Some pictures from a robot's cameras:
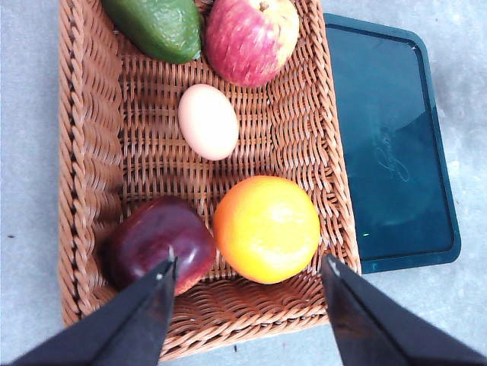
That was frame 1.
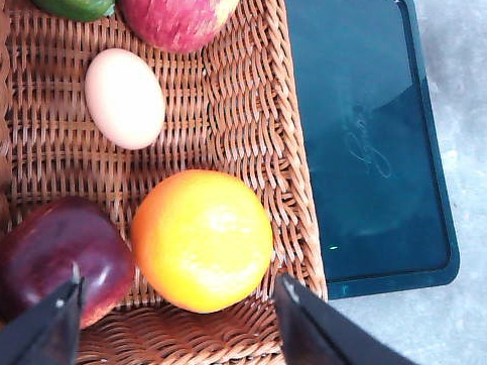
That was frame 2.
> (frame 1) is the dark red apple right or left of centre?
Left
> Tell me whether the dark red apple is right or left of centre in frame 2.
Left
